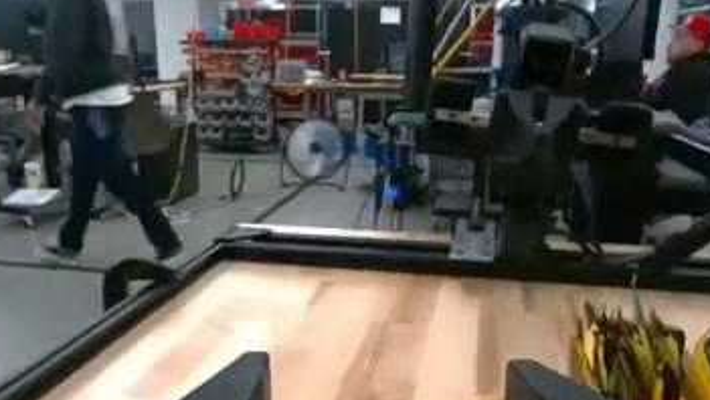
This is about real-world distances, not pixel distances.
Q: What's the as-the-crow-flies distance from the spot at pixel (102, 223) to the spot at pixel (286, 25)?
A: 181.2 centimetres
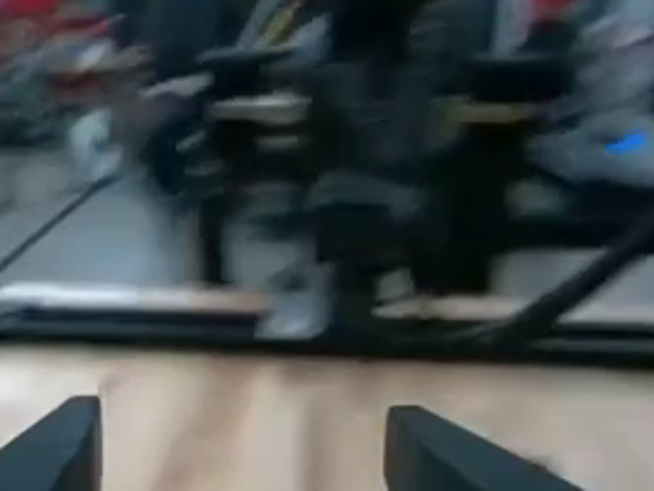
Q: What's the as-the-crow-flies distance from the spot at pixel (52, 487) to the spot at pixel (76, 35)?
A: 481.6 centimetres
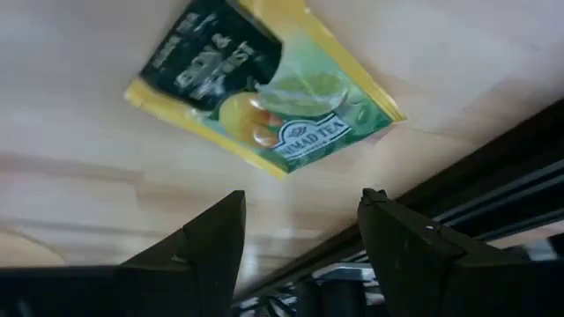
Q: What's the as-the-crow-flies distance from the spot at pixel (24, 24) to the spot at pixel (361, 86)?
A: 10.1 centimetres
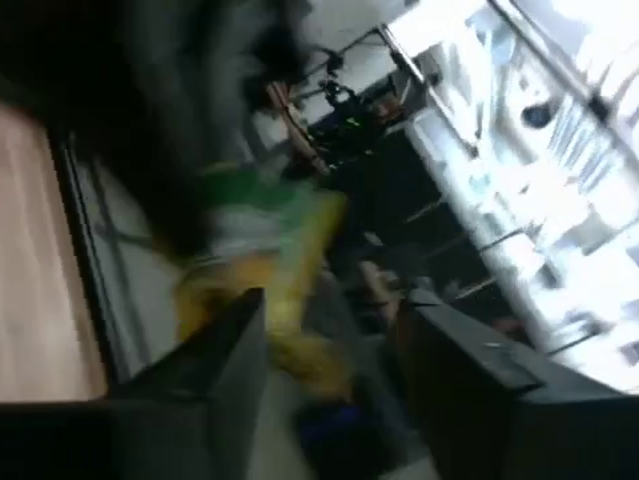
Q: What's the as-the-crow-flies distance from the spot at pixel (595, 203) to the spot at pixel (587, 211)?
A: 24.1 centimetres
